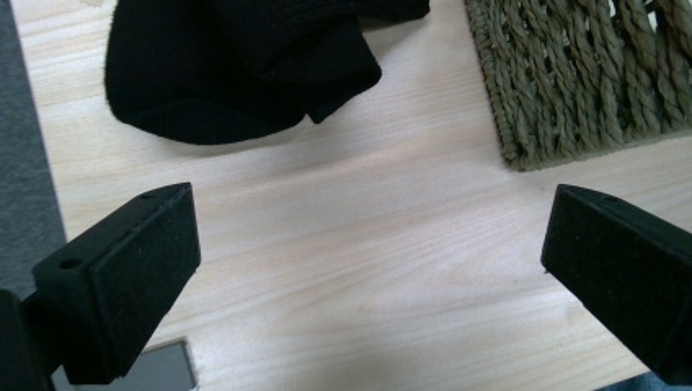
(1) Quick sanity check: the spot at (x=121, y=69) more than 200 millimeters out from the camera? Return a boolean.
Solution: False
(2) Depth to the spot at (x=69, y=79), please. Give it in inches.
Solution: 6.0 inches
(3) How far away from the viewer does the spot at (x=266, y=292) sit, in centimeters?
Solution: 15.6 centimeters
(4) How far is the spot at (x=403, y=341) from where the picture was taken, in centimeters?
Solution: 16.0 centimeters
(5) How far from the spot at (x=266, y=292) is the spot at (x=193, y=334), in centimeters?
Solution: 3.6 centimeters
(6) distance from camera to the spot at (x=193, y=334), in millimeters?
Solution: 152 millimeters
